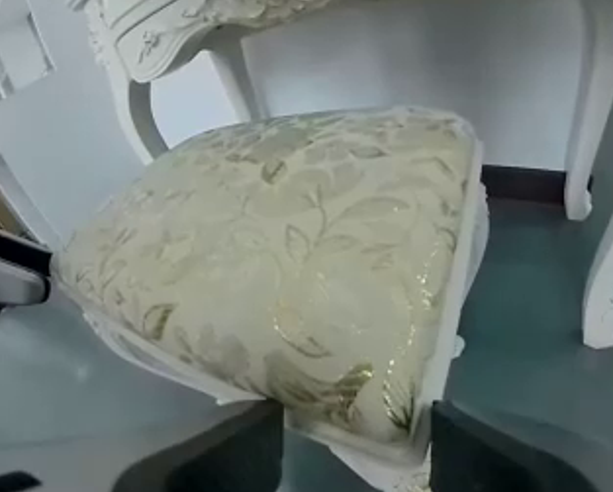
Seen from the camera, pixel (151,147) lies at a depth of 0.649 m.
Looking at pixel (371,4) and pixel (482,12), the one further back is pixel (371,4).
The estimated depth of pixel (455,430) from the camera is 0.063 m.
